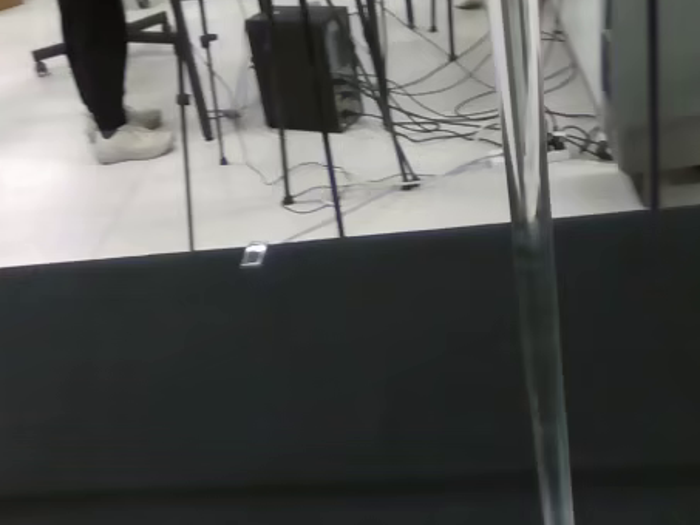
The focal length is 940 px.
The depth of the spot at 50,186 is 3.0 m.
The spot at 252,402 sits 0.7 m from the camera.
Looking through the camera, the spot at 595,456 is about 0.6 m away.
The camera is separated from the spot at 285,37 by 2.7 m.
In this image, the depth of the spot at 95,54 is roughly 2.9 m.
